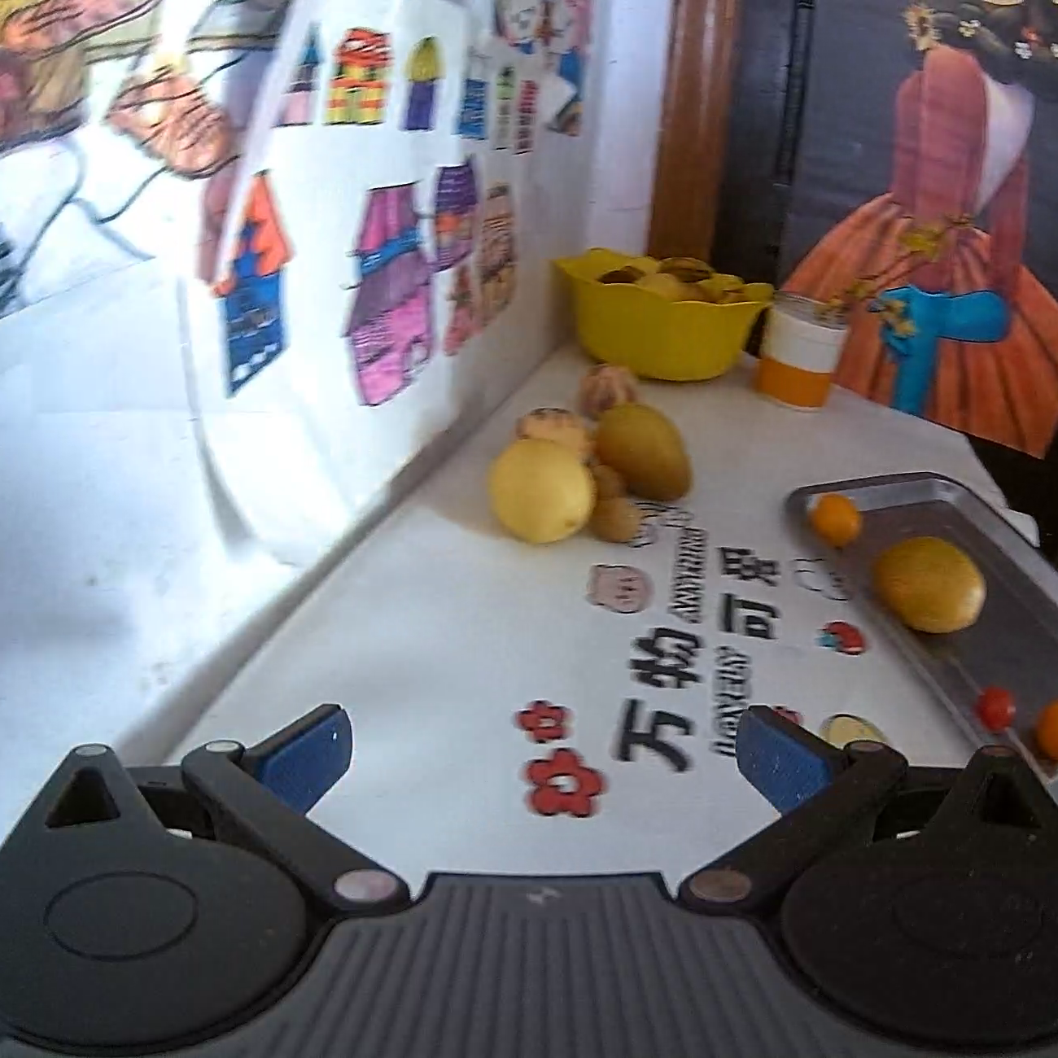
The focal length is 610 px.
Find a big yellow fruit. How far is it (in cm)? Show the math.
Pixel: (540, 487)
Edge pixels: (489, 491), (594, 491)
Size in the image = 594 − 489 = 105 px
Real size ≈ 5.6 cm
Depth = focal length × real size / size in the image = 610 × 5.6 / 105 = 32.5 cm
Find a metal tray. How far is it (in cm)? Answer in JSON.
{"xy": [1038, 640], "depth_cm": 29.5}
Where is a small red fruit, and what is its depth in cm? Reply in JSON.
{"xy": [997, 706], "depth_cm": 23.6}
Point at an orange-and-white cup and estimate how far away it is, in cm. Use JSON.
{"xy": [803, 343], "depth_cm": 50.4}
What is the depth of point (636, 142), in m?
0.552
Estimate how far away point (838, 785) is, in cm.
8.1
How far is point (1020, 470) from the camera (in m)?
0.833
